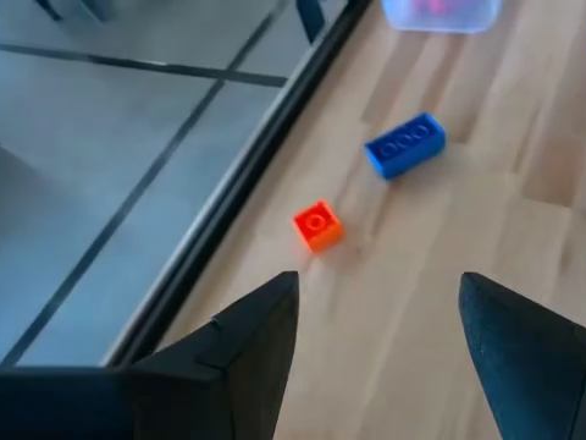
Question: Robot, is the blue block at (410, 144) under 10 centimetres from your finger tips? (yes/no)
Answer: No

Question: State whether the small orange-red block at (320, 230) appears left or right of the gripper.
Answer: Left

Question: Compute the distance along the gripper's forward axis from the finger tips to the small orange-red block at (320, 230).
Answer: 204 millimetres

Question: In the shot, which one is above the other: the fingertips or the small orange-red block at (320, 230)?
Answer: The small orange-red block at (320, 230)

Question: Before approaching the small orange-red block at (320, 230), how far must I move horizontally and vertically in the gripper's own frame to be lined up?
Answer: 34 millimetres left / 60 millimetres down

